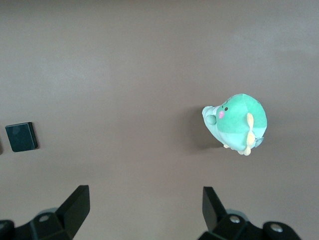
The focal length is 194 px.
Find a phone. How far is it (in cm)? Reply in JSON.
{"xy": [21, 137], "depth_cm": 58.0}
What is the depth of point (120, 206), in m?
0.625
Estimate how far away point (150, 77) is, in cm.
55.5
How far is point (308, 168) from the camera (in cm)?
58.7
